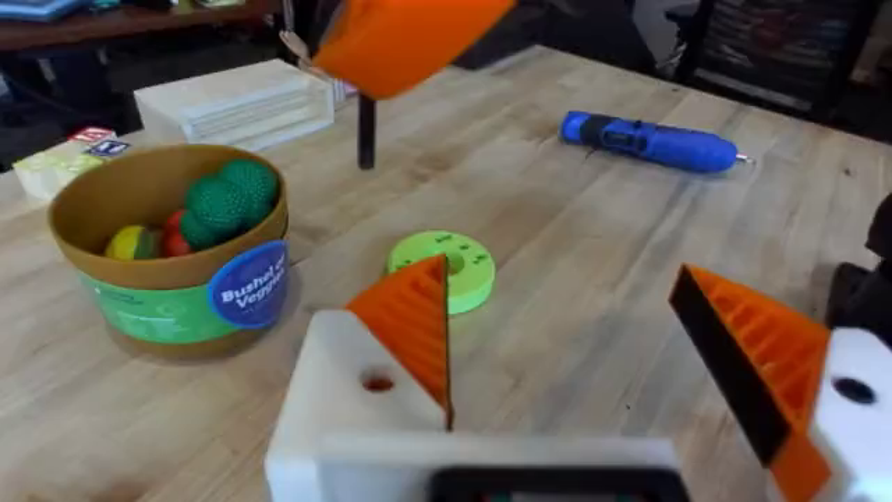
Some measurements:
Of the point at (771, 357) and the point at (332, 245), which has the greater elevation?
point at (771, 357)
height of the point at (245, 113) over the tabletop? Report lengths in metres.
0.039
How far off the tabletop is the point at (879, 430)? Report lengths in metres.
0.225
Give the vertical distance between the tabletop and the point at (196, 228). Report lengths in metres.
0.087
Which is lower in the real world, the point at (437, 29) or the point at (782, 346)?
point at (782, 346)
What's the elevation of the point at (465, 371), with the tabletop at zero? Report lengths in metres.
0.000
